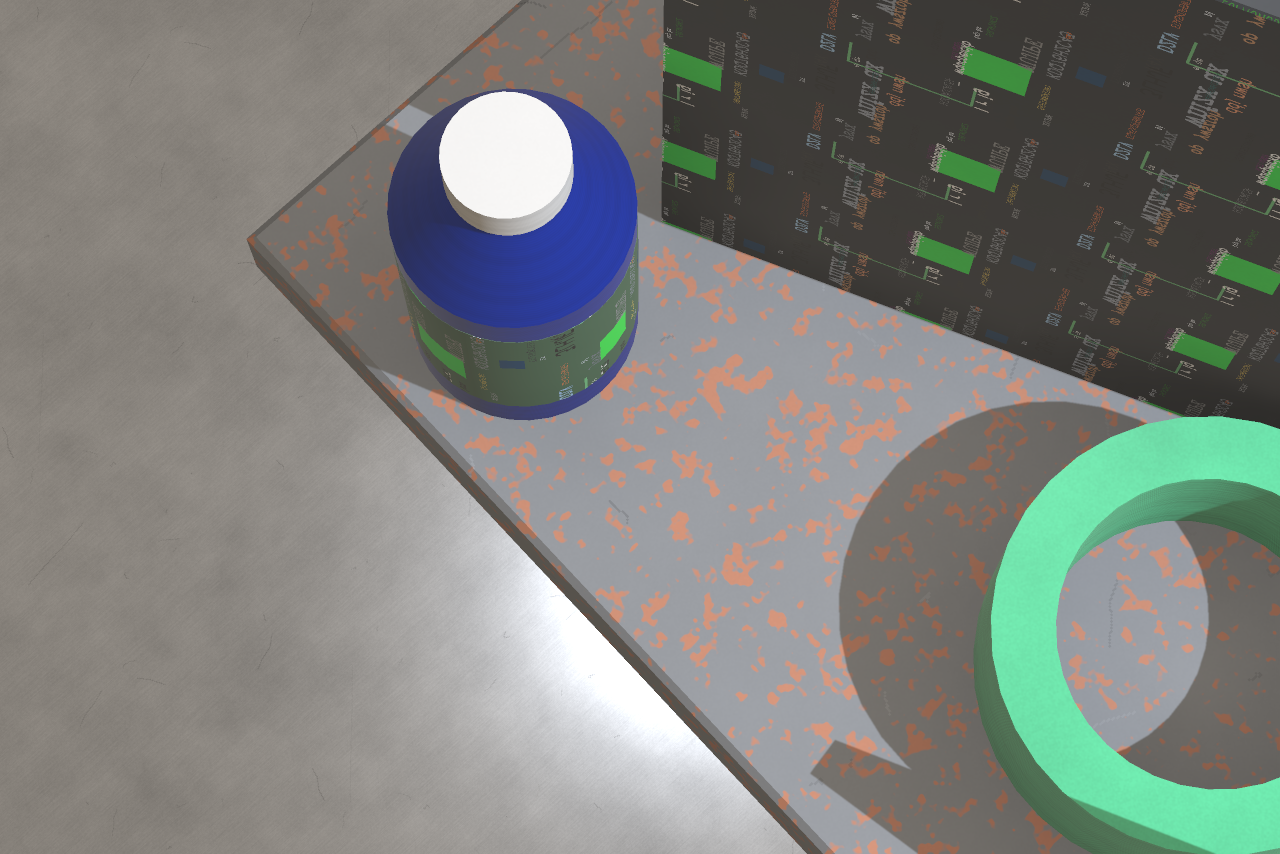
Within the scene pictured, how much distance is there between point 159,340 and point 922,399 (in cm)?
74.6

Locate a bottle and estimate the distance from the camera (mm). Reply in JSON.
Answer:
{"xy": [517, 252], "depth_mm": 814}

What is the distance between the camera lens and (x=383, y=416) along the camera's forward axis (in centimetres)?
159.7

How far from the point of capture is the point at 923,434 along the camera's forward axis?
917 mm

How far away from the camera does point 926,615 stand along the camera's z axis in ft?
2.970

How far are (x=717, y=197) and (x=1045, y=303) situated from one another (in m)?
0.087

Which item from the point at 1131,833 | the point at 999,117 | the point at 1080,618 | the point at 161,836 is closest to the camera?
the point at 999,117

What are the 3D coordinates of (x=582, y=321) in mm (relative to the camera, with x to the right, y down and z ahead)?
(-14, -25, 843)

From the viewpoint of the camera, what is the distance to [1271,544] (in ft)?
2.966

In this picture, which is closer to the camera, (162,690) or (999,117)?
(999,117)

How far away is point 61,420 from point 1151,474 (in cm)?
82.7

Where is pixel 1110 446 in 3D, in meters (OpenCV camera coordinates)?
(0.115, 0.005, 0.866)

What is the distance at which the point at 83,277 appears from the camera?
5.292 ft

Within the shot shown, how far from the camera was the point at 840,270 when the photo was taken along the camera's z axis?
90.9 centimetres

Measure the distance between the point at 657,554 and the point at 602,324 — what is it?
0.253ft

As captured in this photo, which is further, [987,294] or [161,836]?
[161,836]

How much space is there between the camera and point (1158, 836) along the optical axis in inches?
33.22

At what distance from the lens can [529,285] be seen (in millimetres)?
822
